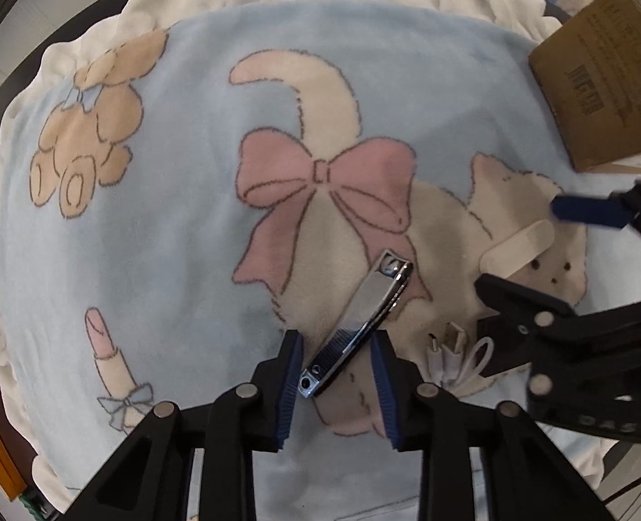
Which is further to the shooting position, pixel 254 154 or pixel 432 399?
pixel 254 154

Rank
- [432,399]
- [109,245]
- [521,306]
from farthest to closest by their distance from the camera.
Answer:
[109,245], [521,306], [432,399]

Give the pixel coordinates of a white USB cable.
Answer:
(452, 355)

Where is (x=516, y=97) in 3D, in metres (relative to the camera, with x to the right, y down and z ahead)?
(0.135, -0.116, 0.133)

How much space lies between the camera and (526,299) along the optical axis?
88 millimetres

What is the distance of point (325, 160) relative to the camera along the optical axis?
0.125 meters

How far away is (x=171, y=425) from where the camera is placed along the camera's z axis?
0.058m

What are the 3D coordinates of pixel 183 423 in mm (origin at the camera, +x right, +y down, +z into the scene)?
(-41, 47, 63)

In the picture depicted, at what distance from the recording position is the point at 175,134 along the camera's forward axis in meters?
0.119

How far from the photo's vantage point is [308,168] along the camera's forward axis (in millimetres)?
124

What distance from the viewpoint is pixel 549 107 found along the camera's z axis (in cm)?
13.5

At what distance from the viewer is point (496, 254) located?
0.126m

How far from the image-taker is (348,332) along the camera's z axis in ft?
0.391

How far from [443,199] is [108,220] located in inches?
6.93

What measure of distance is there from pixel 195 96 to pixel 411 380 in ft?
0.537

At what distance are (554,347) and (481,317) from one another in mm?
67

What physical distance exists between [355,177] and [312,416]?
0.387ft

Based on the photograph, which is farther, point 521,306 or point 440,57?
point 440,57

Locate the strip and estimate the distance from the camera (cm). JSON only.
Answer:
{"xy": [516, 251], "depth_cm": 12.5}

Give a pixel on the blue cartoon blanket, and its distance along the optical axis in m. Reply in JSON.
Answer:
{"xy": [171, 237], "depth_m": 0.118}

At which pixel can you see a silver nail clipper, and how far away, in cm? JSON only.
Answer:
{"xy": [367, 320], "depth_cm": 11.8}
